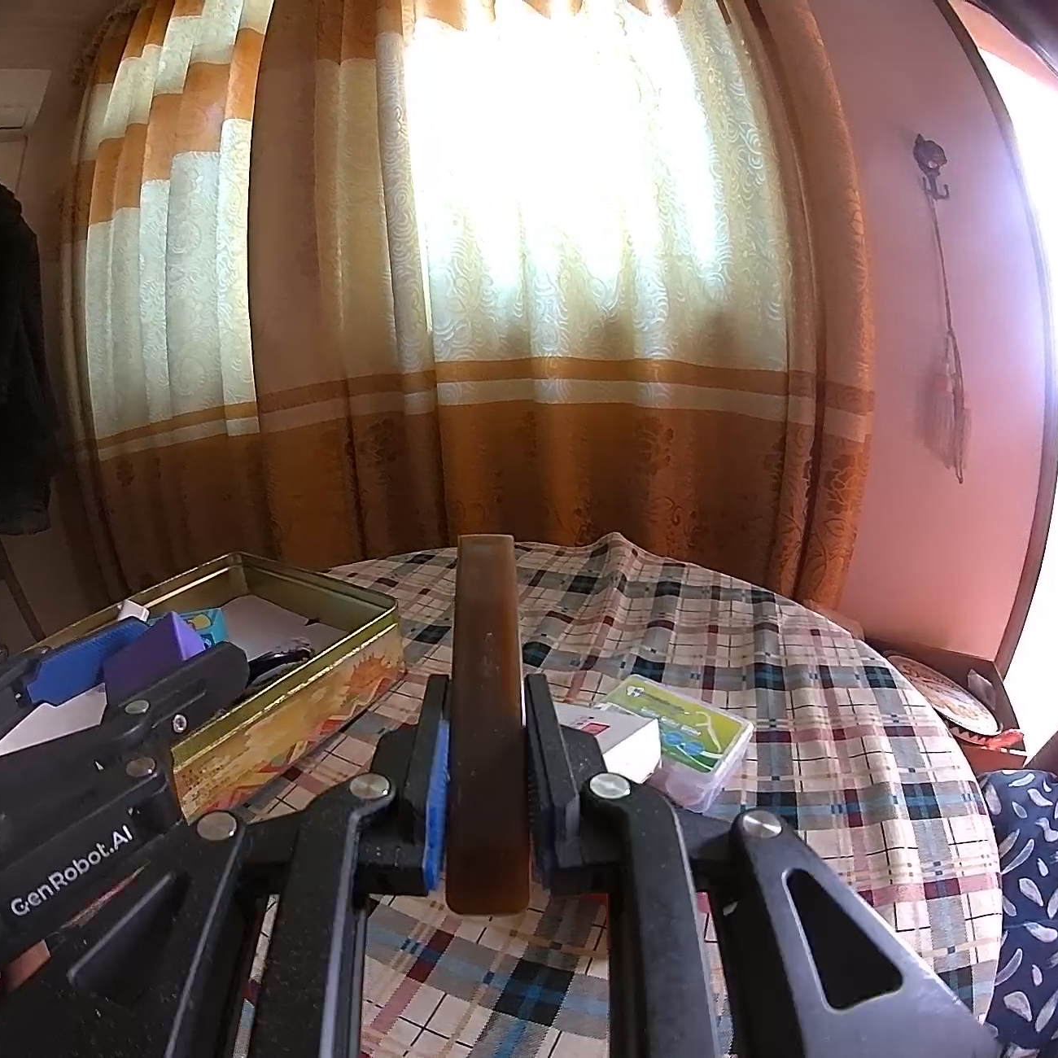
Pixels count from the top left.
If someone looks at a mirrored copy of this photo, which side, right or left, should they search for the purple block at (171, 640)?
right
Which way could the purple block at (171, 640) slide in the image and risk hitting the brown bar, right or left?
right
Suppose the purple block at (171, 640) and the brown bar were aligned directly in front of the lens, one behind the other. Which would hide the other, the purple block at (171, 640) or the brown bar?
the brown bar
